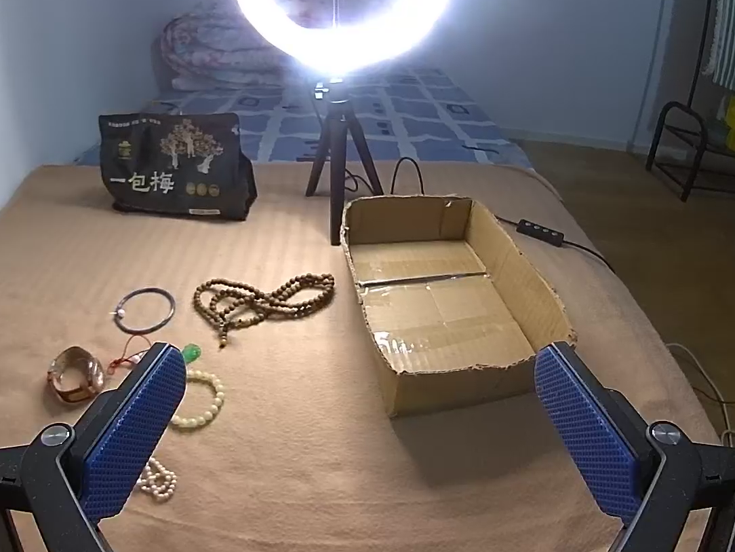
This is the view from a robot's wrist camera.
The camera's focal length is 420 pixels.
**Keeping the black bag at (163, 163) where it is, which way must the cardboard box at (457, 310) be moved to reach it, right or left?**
left

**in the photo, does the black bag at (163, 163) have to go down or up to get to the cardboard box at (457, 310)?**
down

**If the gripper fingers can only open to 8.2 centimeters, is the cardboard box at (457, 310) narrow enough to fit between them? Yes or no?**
No.

